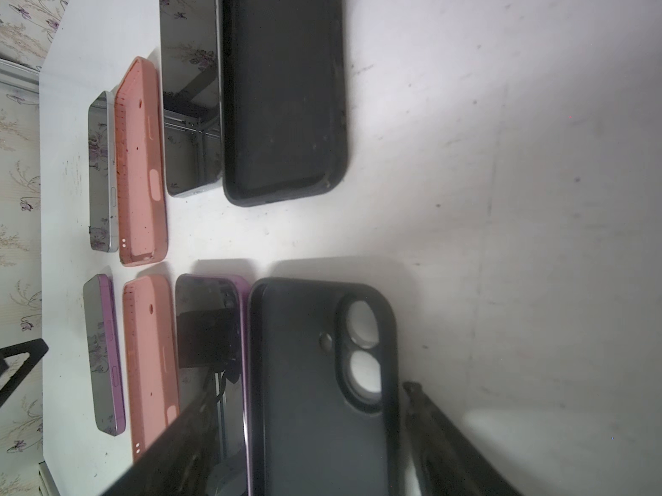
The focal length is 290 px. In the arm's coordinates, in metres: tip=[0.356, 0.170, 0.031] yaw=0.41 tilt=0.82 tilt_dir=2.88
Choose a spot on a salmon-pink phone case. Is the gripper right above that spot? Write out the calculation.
Salmon-pink phone case: pixel (134, 254)
Going straight down, the gripper lands at: (342, 381)
Gap right in the picture ≈ -0.219 m
Gap up in the picture ≈ 0.043 m
Picture right, in the arm's axes = (cos(yaw), sin(yaw)) = (cos(0.41), sin(0.41)) = (0.917, 0.399)
Picture up, in the arm's axes = (-sin(yaw), cos(yaw)) = (-0.399, 0.917)
Move = gap right × picture right + gap up × picture up = -0.219 × (0.917, 0.399) + 0.043 × (-0.399, 0.917) = (-0.218, -0.048) m
New position = tip + move = (0.356, 0.170) + (-0.218, -0.048) = (0.138, 0.122) m
Length of the move = √((-0.218)² + (-0.048)²) = 0.223 m
Lined up (within 0.02 m)? 0.223 ≥ 0.02, so no
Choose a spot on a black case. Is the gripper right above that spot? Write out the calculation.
Black case: pixel (323, 441)
Going straight down, the gripper lands at: (342, 381)
Gap right in the picture ≈ -0.009 m
Gap up in the picture ≈ -0.026 m
Picture right, in the arm's axes = (cos(yaw), sin(yaw)) = (cos(0.41), sin(0.41)) = (0.917, 0.399)
Picture up, in the arm's axes = (-sin(yaw), cos(yaw)) = (-0.399, 0.917)
Move = gap right × picture right + gap up × picture up = -0.009 × (0.917, 0.399) + (-0.026) × (-0.399, 0.917) = (0.002, -0.027) m
New position = tip + move = (0.356, 0.170) + (0.002, -0.027) = (0.358, 0.143) m
Length of the move = √(0.002² + (-0.027)²) = 0.027 m
Lined up (within 0.02 m)? 0.027 ≥ 0.02, so no
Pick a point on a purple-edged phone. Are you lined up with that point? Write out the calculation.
Purple-edged phone: pixel (97, 290)
Going straight down, the gripper lands at: (342, 381)
Gap right in the picture ≈ -0.289 m
Gap up in the picture ≈ 0.008 m
Picture right, in the arm's axes = (cos(yaw), sin(yaw)) = (cos(0.41), sin(0.41)) = (0.917, 0.399)
Picture up, in the arm's axes = (-sin(yaw), cos(yaw)) = (-0.399, 0.917)
Move = gap right × picture right + gap up × picture up = -0.289 × (0.917, 0.399) + 0.008 × (-0.399, 0.917) = (-0.268, -0.108) m
New position = tip + move = (0.356, 0.170) + (-0.268, -0.108) = (0.088, 0.062) m
Length of the move = √((-0.268)² + (-0.108)²) = 0.289 m
Lined up (within 0.02 m)? 0.289 ≥ 0.02, so no
